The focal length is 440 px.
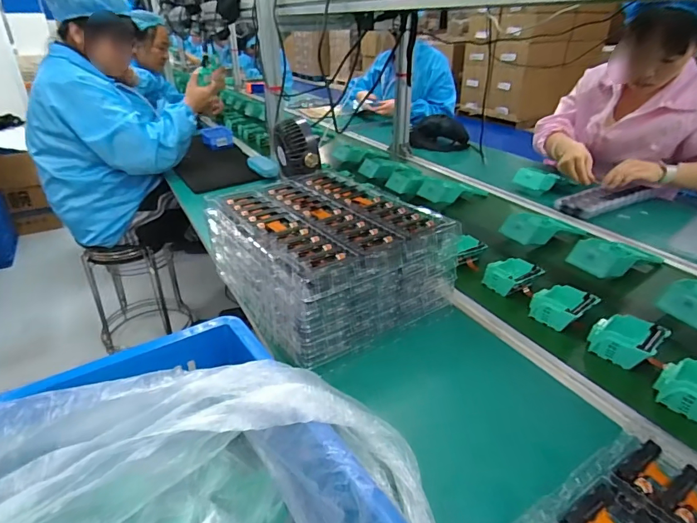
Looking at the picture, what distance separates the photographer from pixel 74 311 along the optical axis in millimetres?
2102

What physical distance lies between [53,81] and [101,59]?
175 millimetres

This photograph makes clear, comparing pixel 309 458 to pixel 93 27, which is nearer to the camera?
pixel 309 458

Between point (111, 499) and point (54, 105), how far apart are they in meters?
1.295

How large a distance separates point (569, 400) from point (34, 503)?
1.905ft

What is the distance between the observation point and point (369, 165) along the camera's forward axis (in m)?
1.335

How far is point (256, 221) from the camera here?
72.5 centimetres

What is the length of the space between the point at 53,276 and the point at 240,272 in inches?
76.80

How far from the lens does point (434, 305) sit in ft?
2.339

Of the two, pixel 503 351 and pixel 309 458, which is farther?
pixel 503 351

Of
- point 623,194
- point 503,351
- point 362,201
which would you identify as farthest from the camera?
point 623,194

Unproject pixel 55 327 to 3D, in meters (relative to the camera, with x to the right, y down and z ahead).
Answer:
(-1.383, 0.312, 2.032)

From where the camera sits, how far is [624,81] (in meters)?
1.282

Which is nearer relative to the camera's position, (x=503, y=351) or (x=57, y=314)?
(x=503, y=351)

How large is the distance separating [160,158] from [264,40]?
0.481 metres

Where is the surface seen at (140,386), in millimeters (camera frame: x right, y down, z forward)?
(-227, 136, 472)

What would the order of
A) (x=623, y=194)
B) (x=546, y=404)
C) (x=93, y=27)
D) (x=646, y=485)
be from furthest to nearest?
(x=93, y=27), (x=623, y=194), (x=546, y=404), (x=646, y=485)

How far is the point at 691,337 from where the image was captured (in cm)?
70.2

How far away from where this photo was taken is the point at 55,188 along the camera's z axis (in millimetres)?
1398

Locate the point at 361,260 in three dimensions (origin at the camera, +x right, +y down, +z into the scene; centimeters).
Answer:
(1.7, -0.1, 58.3)

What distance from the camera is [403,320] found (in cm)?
67.6

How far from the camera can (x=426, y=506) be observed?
41.5cm

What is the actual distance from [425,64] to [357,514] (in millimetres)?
2217
